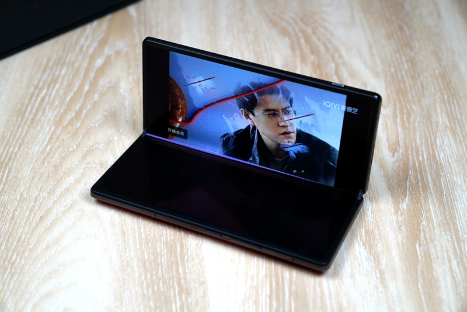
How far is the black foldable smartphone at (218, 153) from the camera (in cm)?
56.8
